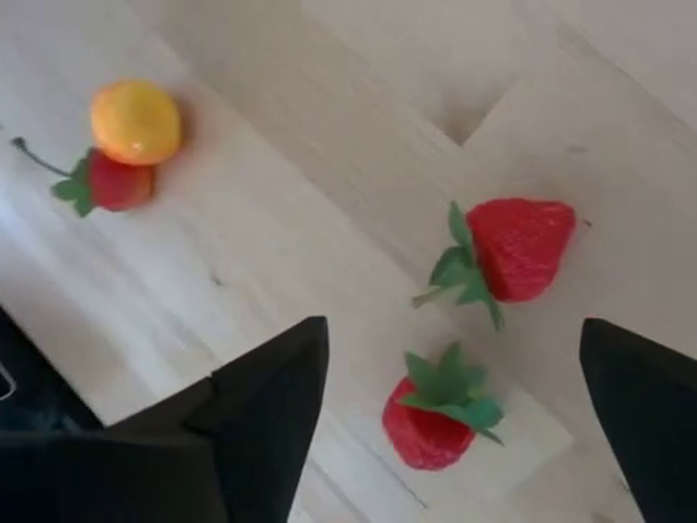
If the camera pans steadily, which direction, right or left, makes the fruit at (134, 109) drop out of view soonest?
right
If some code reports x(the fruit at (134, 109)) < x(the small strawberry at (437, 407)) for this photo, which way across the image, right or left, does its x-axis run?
right
